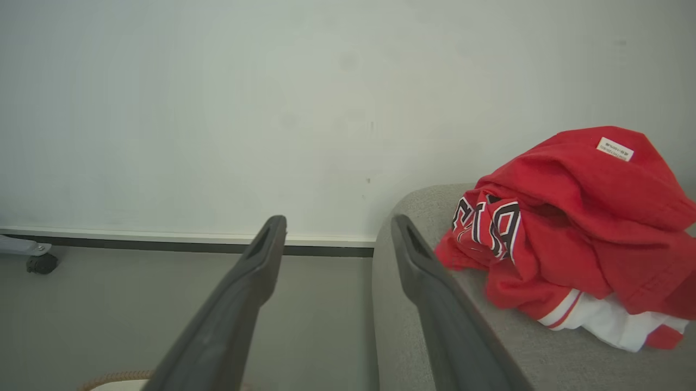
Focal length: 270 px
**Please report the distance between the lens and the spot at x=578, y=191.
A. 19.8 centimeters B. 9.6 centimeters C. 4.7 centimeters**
A

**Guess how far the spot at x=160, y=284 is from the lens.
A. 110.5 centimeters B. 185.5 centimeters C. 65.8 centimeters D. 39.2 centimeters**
C

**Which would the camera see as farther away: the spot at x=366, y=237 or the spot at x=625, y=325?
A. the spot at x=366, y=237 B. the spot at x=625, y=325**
A

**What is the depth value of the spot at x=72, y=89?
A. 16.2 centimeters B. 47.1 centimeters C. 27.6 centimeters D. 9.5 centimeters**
B

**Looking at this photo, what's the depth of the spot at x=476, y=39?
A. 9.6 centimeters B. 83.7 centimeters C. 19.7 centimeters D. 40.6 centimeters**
D

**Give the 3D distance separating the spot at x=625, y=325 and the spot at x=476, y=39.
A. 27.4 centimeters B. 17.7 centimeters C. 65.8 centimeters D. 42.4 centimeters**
D

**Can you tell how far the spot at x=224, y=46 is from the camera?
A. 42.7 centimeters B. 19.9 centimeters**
A

